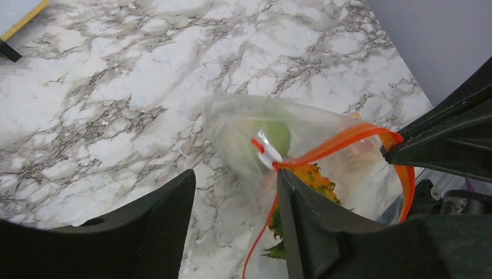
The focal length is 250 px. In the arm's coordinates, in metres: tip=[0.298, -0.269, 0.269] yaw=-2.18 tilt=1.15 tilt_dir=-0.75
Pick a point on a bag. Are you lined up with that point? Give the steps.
Bag: at (346, 177)
Where the gripper would land if it went straight down: (189, 195)
Gap right in the image: about 0.293 m
Gap up in the image: about 0.038 m
Image right, in the arm's axes = (cos(yaw), sin(yaw)) = (cos(-2.18), sin(-2.18)) = (-0.572, -0.820)
Image up, in the arm's axes = (-sin(yaw), cos(yaw)) = (0.820, -0.572)
Move = gap right * image right + gap up * image up = 0.293 * (-0.572, -0.820) + 0.038 * (0.820, -0.572) = (-0.136, -0.262) m
Target = tip + move = (0.298, -0.269) + (-0.136, -0.262) = (0.162, -0.531) m
Distance to move = sqrt((-0.136)^2 + (-0.262)^2) = 0.295 m
Lined up (within 0.02 m)? 0.295 >= 0.02, so no
